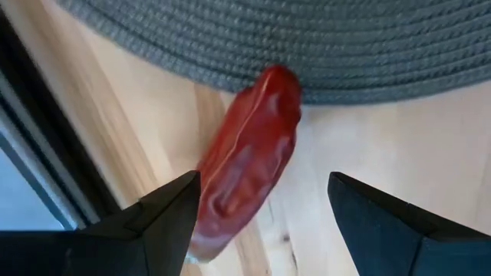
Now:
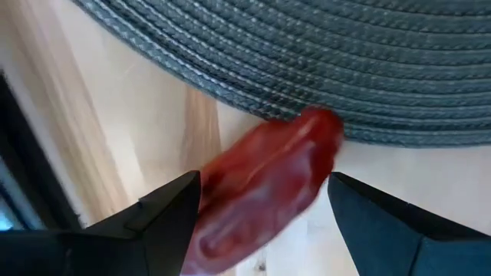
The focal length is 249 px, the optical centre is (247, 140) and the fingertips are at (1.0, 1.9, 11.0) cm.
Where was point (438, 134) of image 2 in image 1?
[411, 86]
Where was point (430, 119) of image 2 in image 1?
[402, 74]
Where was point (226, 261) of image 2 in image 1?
[239, 219]
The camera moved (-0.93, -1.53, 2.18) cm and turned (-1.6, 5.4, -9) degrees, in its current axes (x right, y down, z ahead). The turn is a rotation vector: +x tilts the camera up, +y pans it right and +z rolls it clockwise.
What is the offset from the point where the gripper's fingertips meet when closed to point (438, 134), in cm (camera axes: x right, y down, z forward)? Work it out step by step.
In image 1: (411, 86)
Lens distortion: small
Without the rotation = (411, 86) rotated by (1.6, -5.4, 9) degrees = (386, 105)
Shift in x = 386 - 438 = -52 px
Pixels from centre = 386 - 247 = 139 px
Depth = (focal length × move right - pixels from centre × move ahead) / shift = (249 × (-0.93) - 139 × 2.18) / (-52) = (-231.57 - 303.02) / (-52) = -534.59 / (-52) = 10.3 cm
Right of the camera = (x - centre x) × depth / focal length = (438 - 247) × 10.3 / 249 = 7.9 cm
Down from the camera = (y - centre y) × depth / focal length = (134 - 140) × 10.3 / 249 = -0.2 cm
From the fingertips = (right, down, depth) - fingertips = (7.9, -0.2, 10.3) - (1.0, 1.9, 11.0) = (6.9, -2.1, -0.7) cm
Between the fingers? no
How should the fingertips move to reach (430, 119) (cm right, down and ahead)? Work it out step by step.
In image 1: (402, 74)
Lens distortion: small
Without the rotation = (402, 74) rotated by (1.6, -5.4, 9) degrees = (380, 92)
Shift in x = 380 - 430 = -50 px
Pixels from centre = 380 - 247 = 133 px
Depth = (focal length × move right - pixels from centre × move ahead) / shift = (249 × (-0.93) - 133 × 2.18) / (-50) = (-231.57 - 289.94) / (-50) = -521.51 / (-50) = 10.4 cm
Right of the camera ≈ 7.8 cm
Down from the camera ≈ -0.9 cm
From the fingertips = (right, down, depth) - fingertips = (7.8, -0.9, 10.4) - (1.0, 1.9, 11.0) = (6.8, -2.8, -0.6) cm
Between the fingers? no
